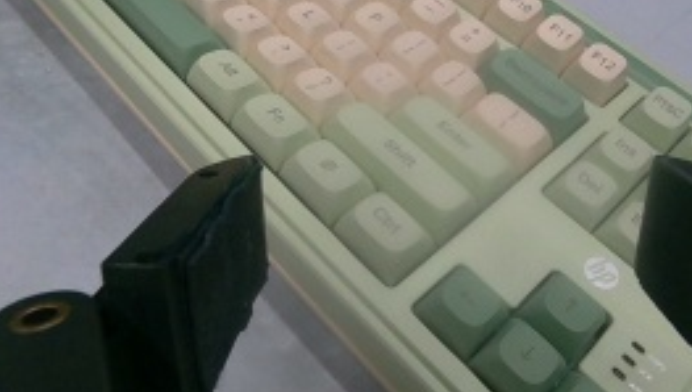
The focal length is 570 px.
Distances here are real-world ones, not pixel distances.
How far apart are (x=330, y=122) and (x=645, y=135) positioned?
105 millimetres

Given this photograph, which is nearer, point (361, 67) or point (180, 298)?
point (180, 298)

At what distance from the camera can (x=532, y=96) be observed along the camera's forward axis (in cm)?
18.1

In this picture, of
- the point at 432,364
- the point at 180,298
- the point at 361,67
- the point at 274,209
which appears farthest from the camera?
the point at 361,67

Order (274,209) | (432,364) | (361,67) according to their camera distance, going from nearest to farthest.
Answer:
(432,364), (274,209), (361,67)

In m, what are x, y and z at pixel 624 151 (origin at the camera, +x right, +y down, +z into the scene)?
(0.087, -0.014, 0.170)

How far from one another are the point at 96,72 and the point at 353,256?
0.12 meters

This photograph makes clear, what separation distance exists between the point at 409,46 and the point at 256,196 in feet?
0.37

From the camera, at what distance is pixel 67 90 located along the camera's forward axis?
0.670 ft

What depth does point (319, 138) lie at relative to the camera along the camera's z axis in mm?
170

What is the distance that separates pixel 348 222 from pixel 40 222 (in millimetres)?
90

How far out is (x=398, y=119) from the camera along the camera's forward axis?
6.90 inches

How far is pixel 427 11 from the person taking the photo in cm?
20.0

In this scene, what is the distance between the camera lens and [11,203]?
17.6 cm

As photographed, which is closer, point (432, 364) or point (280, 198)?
point (432, 364)

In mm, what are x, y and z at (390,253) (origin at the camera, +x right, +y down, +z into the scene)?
(12, 15, 147)

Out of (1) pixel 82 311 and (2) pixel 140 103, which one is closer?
(1) pixel 82 311

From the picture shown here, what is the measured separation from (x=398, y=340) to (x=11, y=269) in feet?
0.35

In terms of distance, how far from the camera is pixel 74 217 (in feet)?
0.58

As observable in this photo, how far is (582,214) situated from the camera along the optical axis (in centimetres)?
16.2

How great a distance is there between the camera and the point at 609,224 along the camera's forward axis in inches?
6.30

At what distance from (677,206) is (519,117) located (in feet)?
0.32

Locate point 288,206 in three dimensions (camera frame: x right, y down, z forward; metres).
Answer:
(-0.015, 0.003, 0.160)
